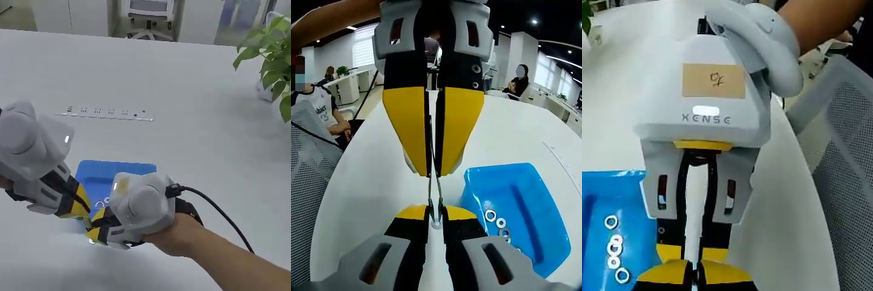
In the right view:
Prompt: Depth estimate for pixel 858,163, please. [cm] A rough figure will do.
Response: approx. 29cm

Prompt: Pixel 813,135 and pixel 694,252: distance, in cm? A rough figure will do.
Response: approx. 30cm

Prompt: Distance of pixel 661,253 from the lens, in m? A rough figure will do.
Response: approx. 0.14m

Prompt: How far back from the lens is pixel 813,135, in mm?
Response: approx. 377mm

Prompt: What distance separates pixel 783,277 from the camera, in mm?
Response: approx. 205mm

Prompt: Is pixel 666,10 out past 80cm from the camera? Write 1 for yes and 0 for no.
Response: 1

